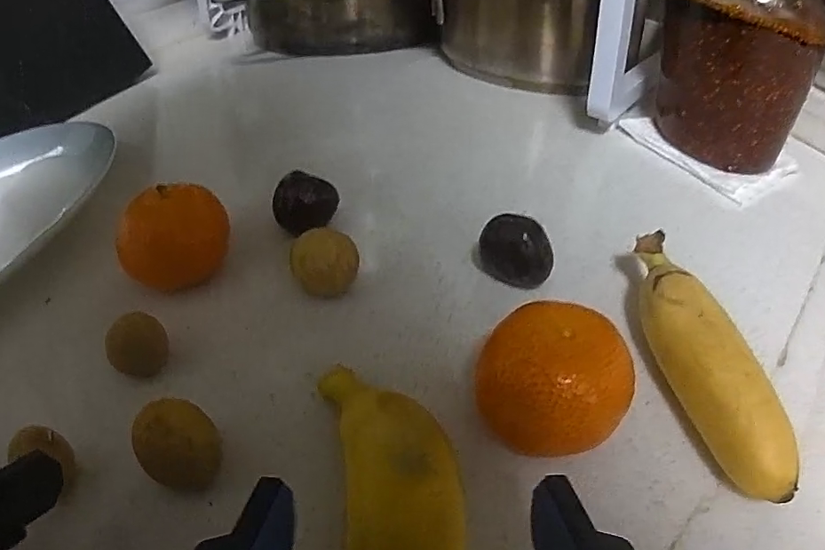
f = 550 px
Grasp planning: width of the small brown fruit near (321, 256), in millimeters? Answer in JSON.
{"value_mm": 26}
